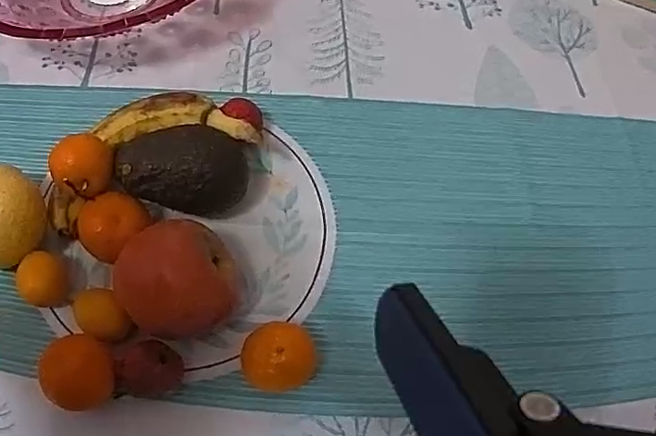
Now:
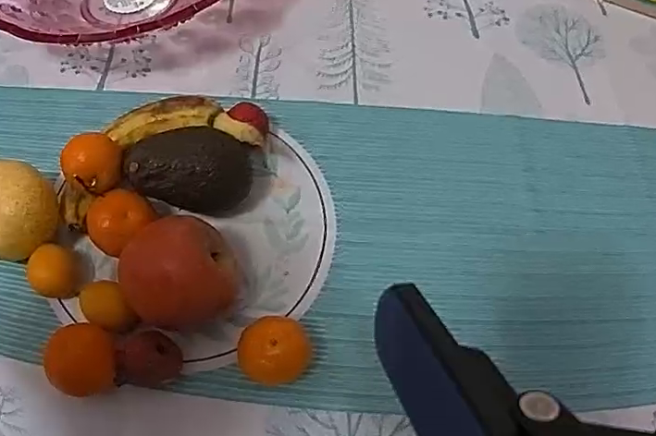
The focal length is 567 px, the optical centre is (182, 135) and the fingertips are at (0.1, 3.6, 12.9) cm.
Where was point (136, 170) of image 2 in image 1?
[128, 172]
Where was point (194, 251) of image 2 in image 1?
[193, 256]
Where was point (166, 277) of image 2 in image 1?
[162, 284]
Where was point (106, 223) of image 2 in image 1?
[98, 228]
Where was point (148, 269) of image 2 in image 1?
[143, 275]
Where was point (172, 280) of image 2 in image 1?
[169, 286]
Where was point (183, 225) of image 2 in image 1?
[180, 230]
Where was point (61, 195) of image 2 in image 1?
[48, 198]
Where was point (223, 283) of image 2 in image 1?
[224, 288]
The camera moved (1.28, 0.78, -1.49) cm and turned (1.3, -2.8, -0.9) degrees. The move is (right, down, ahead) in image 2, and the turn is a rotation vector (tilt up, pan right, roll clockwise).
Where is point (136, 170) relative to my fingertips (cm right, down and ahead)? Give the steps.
Match in image 1: (128, 172)
Lens distortion: small
Without the rotation = (128, 172) rotated by (-1.3, 2.8, 0.9) degrees = (155, 184)
Parallax in x = 155 − 136 = 19 px
Pixels from centre = 155 − 182 = -27 px
Depth = (focal length × move right − pixels from centre × move ahead) / parallax = (567 × 1.28 − (-27) × (-1.49)) / 19 = (725.76 − 40.23) / 19 = 685.53 / 19 = 36.1 cm
Right of the camera = (x − centre x) × depth / focal length = (136 − 182) × 36.1 / 567 = -2.9 cm
Down from the camera = (y − centre y) × depth / focal length = (170 − 135) × 36.1 / 567 = 2.2 cm
Offset = (right, down, depth) − fingertips = (-2.9, 2.2, 36.1) − (0.1, 3.6, 12.9) = (-3.0, -1.4, 23.2) cm
Between the fingers? no
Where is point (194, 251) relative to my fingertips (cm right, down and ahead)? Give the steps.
Match in image 1: (193, 256)
Lens distortion: small
Without the rotation = (193, 256) rotated by (-1.3, 2.8, 0.9) degrees = (219, 270)
Parallax in x = 219 − 194 = 25 px
Pixels from centre = 219 − 182 = 37 px
Depth = (focal length × move right − pixels from centre × move ahead) / parallax = (567 × 1.28 − 37 × (-1.49)) / 25 = (725.76 − (-55.13)) / 25 = 780.89 / 25 = 31.2 cm
Right of the camera = (x − centre x) × depth / focal length = (194 − 182) × 31.2 / 567 = 0.7 cm
Down from the camera = (y − centre y) × depth / focal length = (251 − 135) × 31.2 / 567 = 6.4 cm
Offset = (right, down, depth) − fingertips = (0.7, 6.4, 31.2) − (0.1, 3.6, 12.9) = (0.6, 2.8, 18.3) cm
Between the fingers? no
